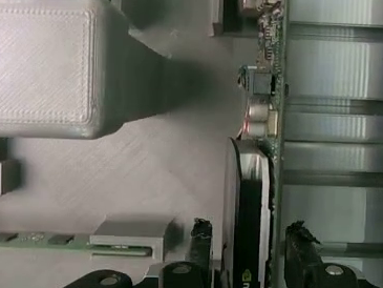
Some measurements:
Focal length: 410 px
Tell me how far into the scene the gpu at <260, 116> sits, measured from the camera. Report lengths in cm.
15
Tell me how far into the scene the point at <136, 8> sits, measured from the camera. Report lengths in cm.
20
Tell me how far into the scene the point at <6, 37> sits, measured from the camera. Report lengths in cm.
8
